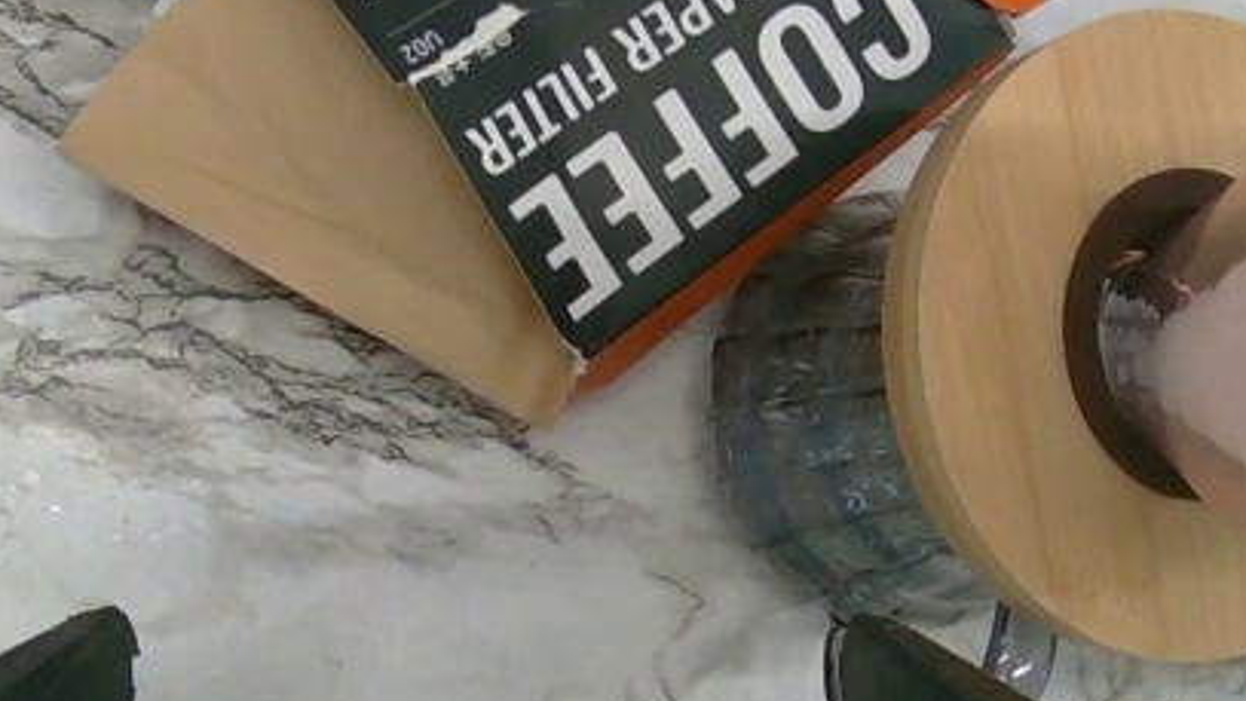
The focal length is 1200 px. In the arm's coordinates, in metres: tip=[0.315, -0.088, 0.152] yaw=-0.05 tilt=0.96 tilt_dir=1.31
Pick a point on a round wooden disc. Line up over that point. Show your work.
Round wooden disc: pixel (1131, 567)
Going straight down, the gripper lands at: (338, 600)
Gap right in the image ~ 0.127 m
Gap up in the image ~ 0.009 m
Image right, in the arm's axes = (cos(yaw), sin(yaw)) = (cos(-0.05), sin(-0.05)) = (0.999, -0.050)
Image up, in the arm's axes = (-sin(yaw), cos(yaw)) = (0.050, 0.999)
Move = gap right * image right + gap up * image up = 0.127 * (0.999, -0.050) + 0.009 * (0.050, 0.999) = (0.127, 0.003) m
Goal = tip + move = (0.315, -0.088) + (0.127, 0.003) = (0.442, -0.085) m
Distance to move = sqrt(0.127**2 + 0.003**2) = 0.127 m
Lined up before moving (within 0.02 m)? 0.127 >= 0.02, so no
